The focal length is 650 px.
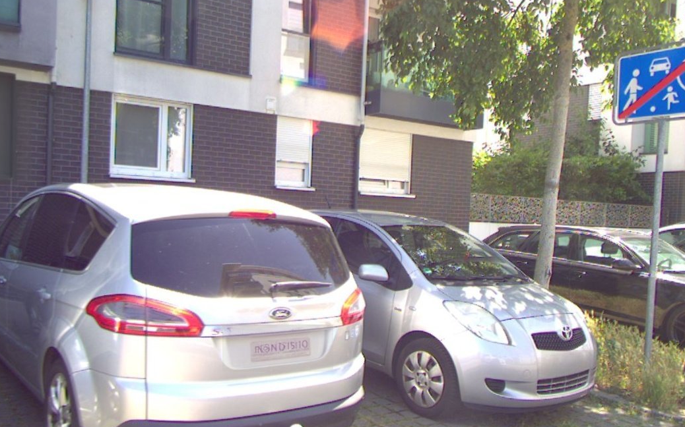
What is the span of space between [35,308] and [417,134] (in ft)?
36.0

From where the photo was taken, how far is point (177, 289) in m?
3.29

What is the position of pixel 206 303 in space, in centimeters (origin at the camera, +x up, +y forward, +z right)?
(-44, 321, -69)

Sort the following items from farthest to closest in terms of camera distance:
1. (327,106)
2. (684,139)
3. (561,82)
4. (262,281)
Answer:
(684,139) > (327,106) > (561,82) > (262,281)

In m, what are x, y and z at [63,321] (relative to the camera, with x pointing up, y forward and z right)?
(-0.57, 3.42, -1.53)

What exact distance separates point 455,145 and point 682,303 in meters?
7.20

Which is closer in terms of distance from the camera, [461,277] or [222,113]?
[461,277]

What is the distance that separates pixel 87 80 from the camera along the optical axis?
31.8 ft

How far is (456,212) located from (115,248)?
12180 mm

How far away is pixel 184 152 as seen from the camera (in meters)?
10.8

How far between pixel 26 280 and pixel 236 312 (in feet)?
5.14

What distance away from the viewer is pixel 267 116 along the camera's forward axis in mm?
11702

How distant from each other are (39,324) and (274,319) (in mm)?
1400

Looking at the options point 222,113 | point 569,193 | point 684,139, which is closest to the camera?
point 222,113

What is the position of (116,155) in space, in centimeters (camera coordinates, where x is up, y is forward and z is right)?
(92, 1027, -368)

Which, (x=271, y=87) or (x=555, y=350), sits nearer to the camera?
(x=555, y=350)

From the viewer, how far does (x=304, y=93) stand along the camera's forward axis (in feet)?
39.9

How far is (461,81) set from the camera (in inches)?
308

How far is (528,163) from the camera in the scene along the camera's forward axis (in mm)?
16803

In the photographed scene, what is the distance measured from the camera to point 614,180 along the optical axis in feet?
69.4

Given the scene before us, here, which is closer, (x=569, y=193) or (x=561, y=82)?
(x=561, y=82)

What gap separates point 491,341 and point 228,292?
2.39 m

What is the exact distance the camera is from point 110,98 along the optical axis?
33.0ft
